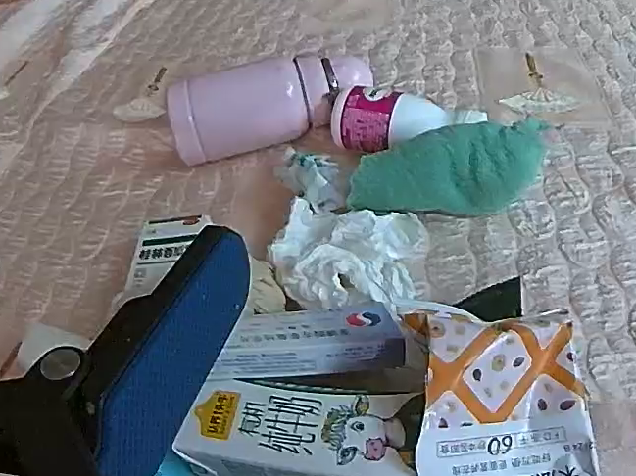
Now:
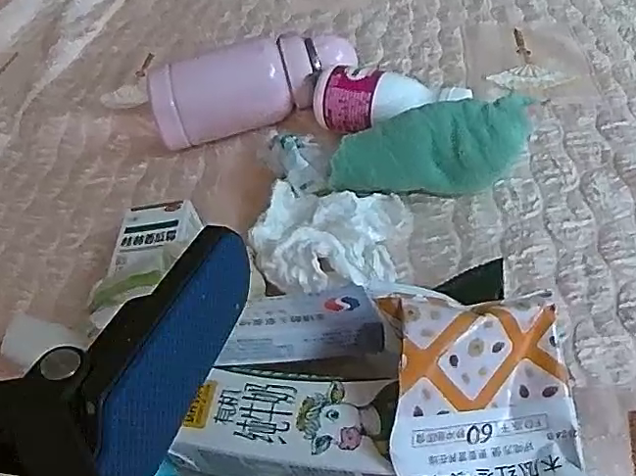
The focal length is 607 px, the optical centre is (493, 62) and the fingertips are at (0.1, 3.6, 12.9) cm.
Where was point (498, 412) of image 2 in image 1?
[517, 424]
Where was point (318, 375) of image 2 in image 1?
[342, 388]
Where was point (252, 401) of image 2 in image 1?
[277, 412]
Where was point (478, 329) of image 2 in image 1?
[500, 345]
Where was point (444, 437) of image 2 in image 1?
[467, 448]
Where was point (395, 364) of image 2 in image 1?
[419, 378]
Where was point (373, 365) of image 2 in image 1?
[393, 380]
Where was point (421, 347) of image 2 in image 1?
[446, 361]
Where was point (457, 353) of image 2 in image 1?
[480, 367]
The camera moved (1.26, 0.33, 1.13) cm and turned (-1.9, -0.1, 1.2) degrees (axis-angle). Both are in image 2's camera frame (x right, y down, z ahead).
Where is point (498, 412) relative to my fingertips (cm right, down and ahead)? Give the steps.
In image 1: (517, 424)
Lens distortion: too large to triangulate
Estimated depth ≈ 22.7 cm
Right of the camera ≈ 0.2 cm
Down from the camera ≈ 14.9 cm
Offset = (right, down, depth) − fingertips = (0.2, 14.9, 22.7) − (0.1, 3.6, 12.9) = (0.1, 11.3, 9.8) cm
Would the fingertips close on that exact spot? no
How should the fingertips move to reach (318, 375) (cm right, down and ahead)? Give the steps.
In image 1: (342, 388)
Lens distortion: too large to triangulate
Estimated depth ≈ 25.2 cm
Right of the camera ≈ -8.4 cm
Down from the camera ≈ 14.9 cm
Offset = (right, down, depth) − fingertips = (-8.4, 14.9, 25.2) − (0.1, 3.6, 12.9) = (-8.5, 11.3, 12.3) cm
Would the fingertips close on that exact spot? no
